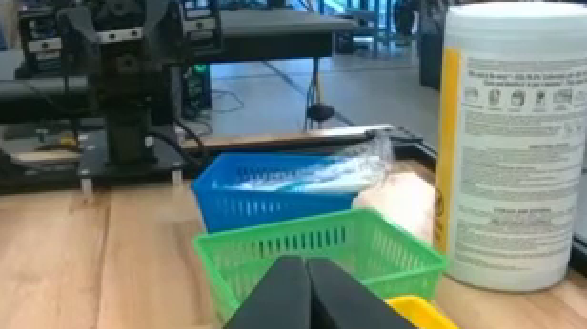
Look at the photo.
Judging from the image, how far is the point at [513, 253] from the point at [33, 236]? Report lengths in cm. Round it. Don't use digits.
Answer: Forty-four centimetres.
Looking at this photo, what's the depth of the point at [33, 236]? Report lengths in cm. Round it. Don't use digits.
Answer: Fifty-nine centimetres.
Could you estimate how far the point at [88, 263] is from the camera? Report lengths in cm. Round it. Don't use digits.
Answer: Fifty-four centimetres.
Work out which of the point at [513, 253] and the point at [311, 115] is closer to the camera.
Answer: The point at [513, 253].
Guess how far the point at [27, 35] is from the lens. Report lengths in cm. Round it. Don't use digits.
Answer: Fifty-six centimetres.
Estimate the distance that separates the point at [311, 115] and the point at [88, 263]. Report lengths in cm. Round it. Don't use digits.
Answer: Ninety-four centimetres.
